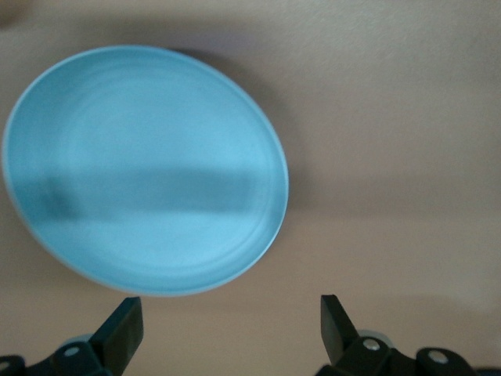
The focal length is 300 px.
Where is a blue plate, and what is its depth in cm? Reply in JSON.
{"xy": [145, 168], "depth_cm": 23.9}
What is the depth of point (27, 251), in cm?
27.8
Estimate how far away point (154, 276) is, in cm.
27.8
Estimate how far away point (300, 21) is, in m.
0.194
